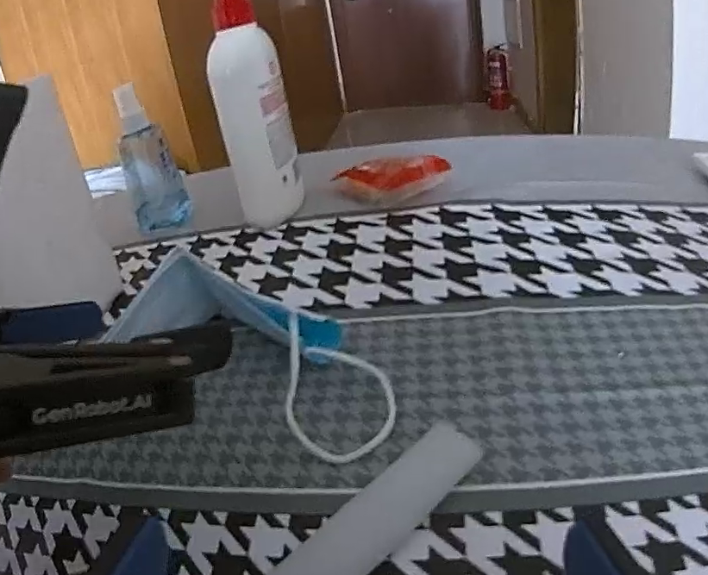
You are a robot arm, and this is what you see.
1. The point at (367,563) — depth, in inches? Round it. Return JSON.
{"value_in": 6}
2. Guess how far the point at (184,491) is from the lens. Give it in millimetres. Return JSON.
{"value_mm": 189}
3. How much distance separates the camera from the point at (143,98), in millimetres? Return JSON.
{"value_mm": 1366}
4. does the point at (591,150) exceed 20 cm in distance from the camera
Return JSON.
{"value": true}
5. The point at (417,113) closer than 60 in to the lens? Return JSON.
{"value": false}
